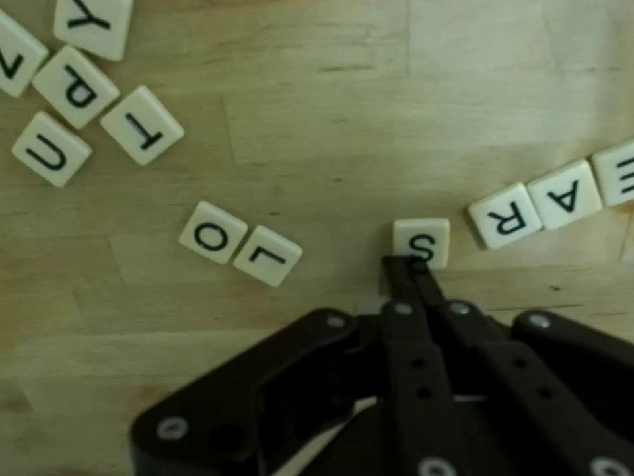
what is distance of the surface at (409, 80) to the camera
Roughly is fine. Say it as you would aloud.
fourteen centimetres
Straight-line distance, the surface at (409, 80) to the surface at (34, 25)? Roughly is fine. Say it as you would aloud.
eleven centimetres
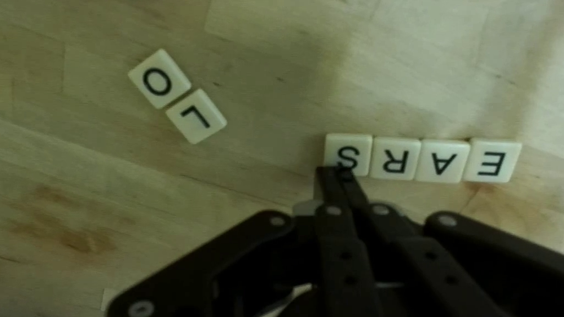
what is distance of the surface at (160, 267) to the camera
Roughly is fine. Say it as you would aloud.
twenty-two centimetres
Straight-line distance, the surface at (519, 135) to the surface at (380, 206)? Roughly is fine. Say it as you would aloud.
seven centimetres
